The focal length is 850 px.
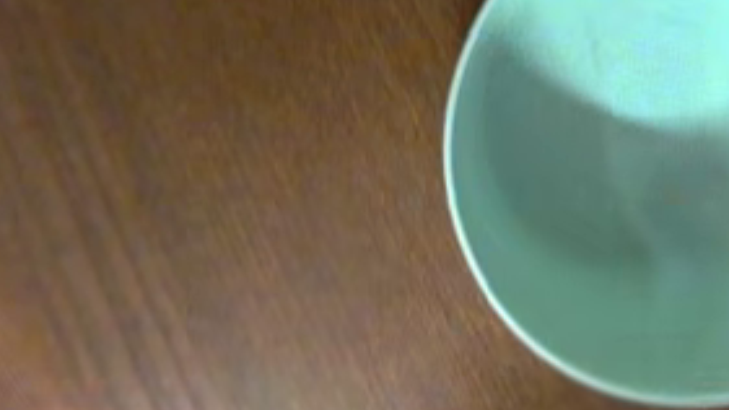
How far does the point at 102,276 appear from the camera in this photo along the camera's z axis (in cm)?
22.5

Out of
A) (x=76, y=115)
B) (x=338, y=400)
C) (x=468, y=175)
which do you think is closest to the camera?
(x=468, y=175)

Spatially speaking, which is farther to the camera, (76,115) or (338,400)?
(338,400)

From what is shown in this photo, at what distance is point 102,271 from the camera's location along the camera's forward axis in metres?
0.224

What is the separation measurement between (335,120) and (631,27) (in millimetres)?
79

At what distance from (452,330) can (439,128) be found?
5.7 cm

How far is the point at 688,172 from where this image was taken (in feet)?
0.730

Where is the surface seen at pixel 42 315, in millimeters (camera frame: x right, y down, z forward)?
(-86, 29, 227)

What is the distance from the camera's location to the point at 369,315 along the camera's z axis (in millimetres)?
232

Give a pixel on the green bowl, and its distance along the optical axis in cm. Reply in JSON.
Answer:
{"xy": [727, 115], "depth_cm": 21.8}

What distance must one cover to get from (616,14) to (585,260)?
6.3cm

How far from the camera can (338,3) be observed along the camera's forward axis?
209 millimetres

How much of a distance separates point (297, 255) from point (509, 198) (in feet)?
0.191

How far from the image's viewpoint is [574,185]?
0.222 m

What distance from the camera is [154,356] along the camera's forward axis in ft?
0.760

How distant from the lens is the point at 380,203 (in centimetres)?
22.4

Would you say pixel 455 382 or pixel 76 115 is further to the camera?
pixel 455 382

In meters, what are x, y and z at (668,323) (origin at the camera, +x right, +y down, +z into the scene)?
(0.074, 0.029, 0.206)
